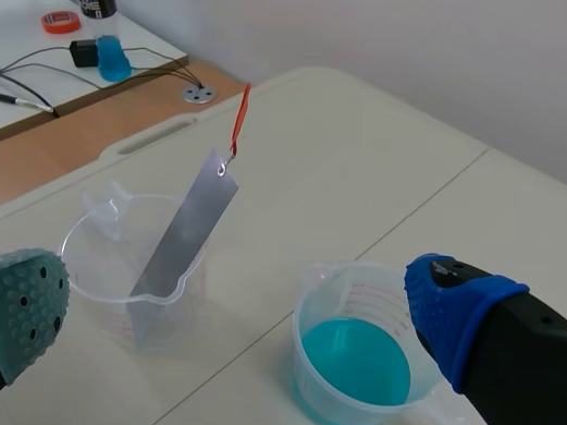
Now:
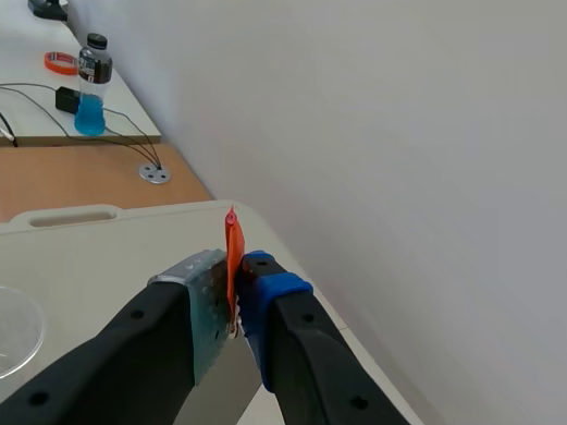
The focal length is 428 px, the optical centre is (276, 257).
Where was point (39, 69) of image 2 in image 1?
[43, 35]
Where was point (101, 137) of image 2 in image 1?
[132, 77]
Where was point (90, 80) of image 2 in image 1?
[98, 15]
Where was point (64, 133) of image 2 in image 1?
[96, 87]
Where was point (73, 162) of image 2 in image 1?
[117, 112]
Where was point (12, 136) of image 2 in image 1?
[50, 108]
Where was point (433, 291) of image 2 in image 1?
out of view
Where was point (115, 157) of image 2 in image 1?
[154, 92]
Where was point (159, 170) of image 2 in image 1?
[202, 89]
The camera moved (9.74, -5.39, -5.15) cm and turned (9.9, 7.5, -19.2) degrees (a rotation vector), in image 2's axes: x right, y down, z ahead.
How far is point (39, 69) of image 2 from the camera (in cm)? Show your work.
Match in image 1: (43, 35)
Lens distortion: small
With the camera's turn undone = (43, 35) rotated by (-9.9, -7.5, 19.2) degrees = (66, 39)
Shift in y = 39 - 69 = -30 px
Pixels from centre = 39 - 257 = -218 px
Depth = (focal length * move down - pixels from centre * move ahead) / shift = (428 * (-5.39) - (-218) * (-5.15)) / (-30) = (-2306.92 - 1122.7) / (-30) = -3429.62 / (-30) = 114.3 cm
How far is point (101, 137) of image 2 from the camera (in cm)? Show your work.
Match in image 1: (132, 77)
Lens distortion: small
With the camera's turn undone = (132, 77) rotated by (-9.9, -7.5, 19.2) degrees = (134, 107)
Shift in x = 134 - 101 = 33 px
Pixels from centre = 134 - 276 = -142 px
Depth = (focal length * move right - pixels from centre * move ahead) / shift = (428 * 9.74 - (-142) * (-5.15)) / 33 = (4168.72 - 731.3) / 33 = 3437.42 / 33 = 104.2 cm
